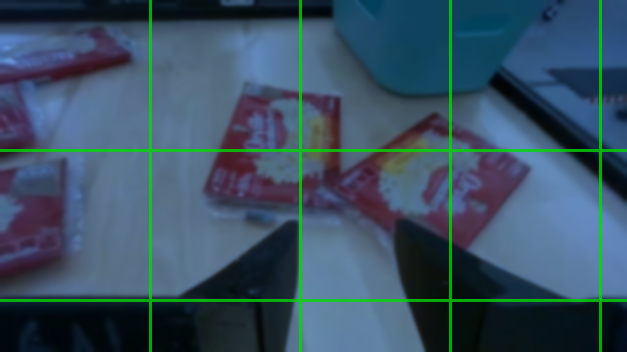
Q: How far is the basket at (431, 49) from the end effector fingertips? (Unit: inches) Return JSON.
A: {"answer_in": 10.9}
